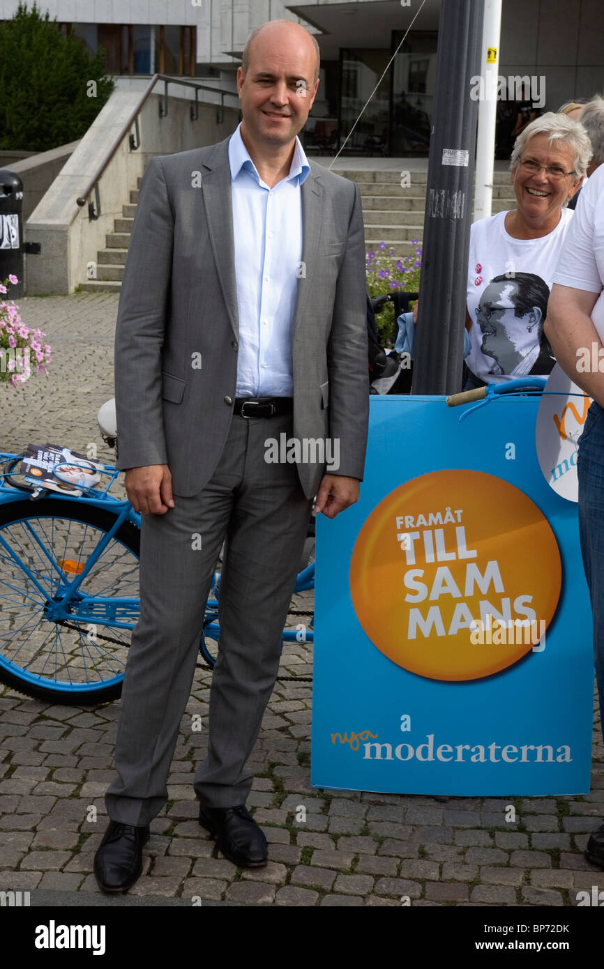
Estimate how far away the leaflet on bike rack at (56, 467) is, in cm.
382.2
